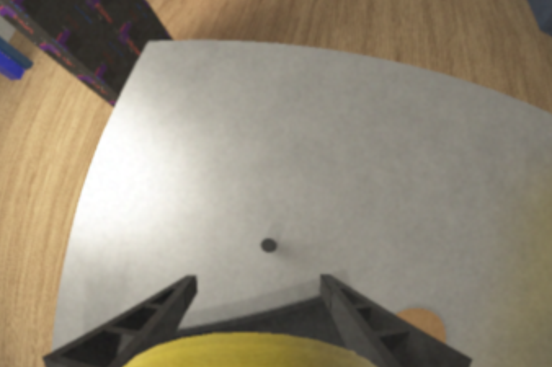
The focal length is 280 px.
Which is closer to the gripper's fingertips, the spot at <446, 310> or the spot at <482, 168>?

The spot at <446, 310>.

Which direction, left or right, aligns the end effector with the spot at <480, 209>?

Right.

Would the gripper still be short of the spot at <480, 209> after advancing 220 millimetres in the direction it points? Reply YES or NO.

NO.

